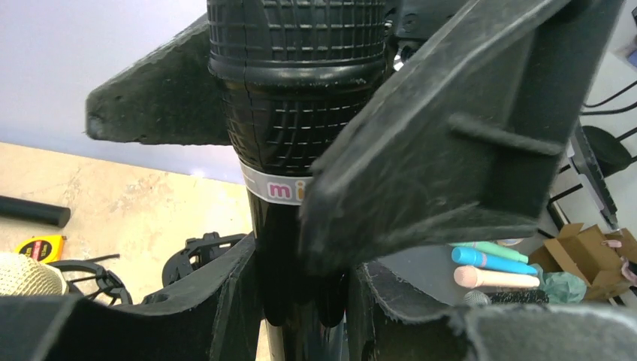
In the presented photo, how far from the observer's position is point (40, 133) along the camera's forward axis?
635 millimetres

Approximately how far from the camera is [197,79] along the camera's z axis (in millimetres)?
107

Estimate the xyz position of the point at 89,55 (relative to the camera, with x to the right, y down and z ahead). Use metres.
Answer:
(-0.386, -0.211, 0.527)

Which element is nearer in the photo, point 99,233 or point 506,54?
point 506,54

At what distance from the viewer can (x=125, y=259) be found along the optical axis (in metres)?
0.554

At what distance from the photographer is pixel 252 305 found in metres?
0.111

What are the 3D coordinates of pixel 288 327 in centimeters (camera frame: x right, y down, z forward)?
(-1.3, 5.3, 11.9)

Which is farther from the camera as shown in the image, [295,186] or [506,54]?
[295,186]

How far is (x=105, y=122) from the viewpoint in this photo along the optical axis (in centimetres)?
8.9

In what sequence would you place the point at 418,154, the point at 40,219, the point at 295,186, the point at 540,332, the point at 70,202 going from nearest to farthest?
the point at 540,332
the point at 418,154
the point at 295,186
the point at 40,219
the point at 70,202

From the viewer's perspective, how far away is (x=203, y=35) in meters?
0.104

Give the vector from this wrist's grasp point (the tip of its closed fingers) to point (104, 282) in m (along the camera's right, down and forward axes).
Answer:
(-0.152, 0.048, 0.085)

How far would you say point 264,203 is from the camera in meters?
0.093

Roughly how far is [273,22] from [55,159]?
772mm

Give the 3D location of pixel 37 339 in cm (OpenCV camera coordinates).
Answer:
(-2.8, 1.5, 3.1)

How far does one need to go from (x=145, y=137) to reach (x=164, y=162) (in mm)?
663

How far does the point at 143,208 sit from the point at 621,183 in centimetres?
224.8

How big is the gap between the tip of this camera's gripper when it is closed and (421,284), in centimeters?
62.3

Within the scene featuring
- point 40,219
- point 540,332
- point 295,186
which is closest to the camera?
point 540,332

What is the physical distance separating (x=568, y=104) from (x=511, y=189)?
0.91 inches

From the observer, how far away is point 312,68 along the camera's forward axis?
69 mm

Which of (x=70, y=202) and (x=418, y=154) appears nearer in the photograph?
(x=418, y=154)

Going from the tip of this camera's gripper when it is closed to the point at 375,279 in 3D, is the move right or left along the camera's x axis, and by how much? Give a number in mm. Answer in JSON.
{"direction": "right", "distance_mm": 22}

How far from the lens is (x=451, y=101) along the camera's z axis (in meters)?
0.061

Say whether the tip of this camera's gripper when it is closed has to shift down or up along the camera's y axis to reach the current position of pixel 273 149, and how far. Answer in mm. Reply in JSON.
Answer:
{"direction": "up", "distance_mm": 33}

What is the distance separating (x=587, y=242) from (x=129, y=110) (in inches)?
92.15

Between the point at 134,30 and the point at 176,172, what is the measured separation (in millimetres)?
300
